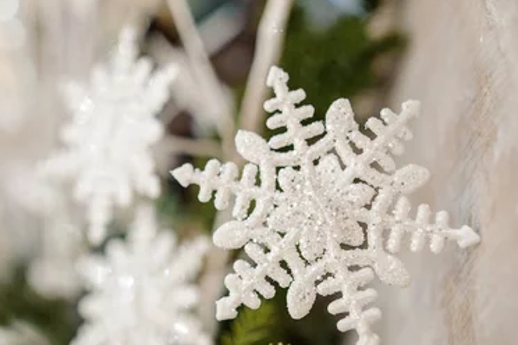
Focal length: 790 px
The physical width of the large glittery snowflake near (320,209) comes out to 98 mm.
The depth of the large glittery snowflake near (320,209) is 280 mm.
